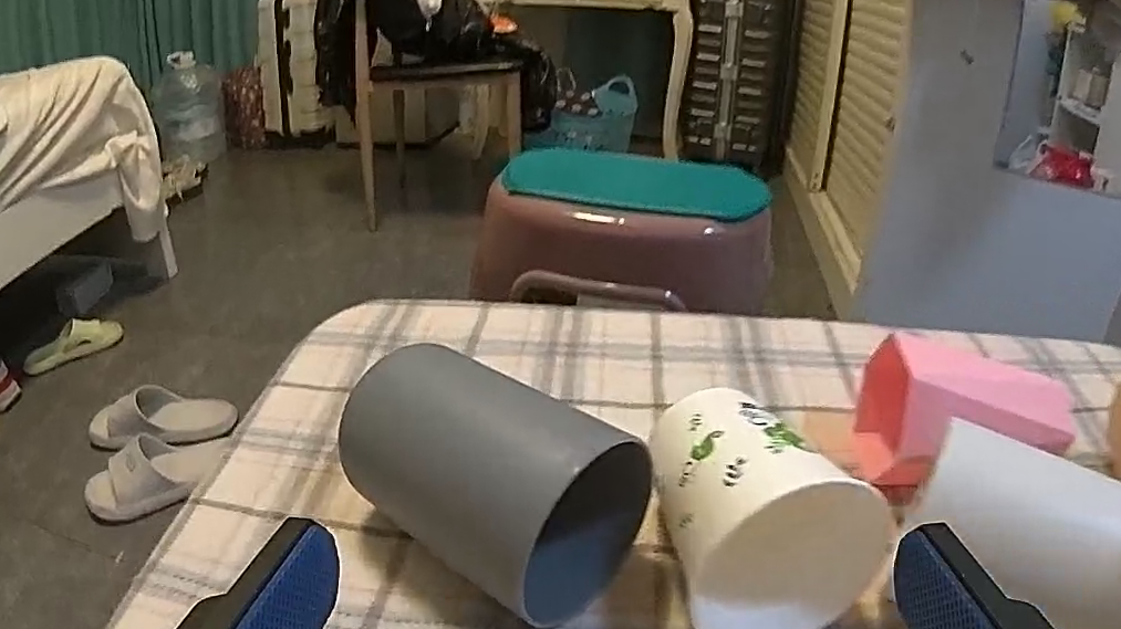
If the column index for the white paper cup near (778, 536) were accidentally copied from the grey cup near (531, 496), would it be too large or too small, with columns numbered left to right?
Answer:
Too small.
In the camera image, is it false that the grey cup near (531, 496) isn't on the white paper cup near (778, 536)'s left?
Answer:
Yes.
